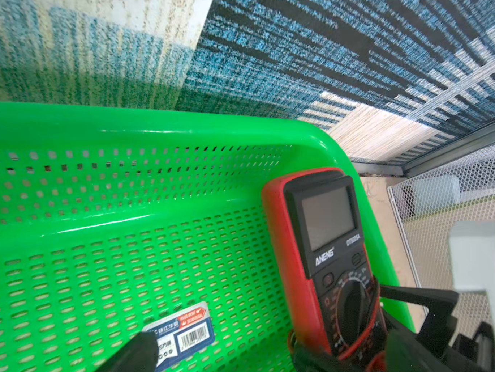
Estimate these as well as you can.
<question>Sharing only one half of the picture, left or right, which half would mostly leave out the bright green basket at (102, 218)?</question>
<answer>right</answer>
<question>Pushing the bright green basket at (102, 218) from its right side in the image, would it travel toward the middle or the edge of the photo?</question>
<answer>the edge</answer>
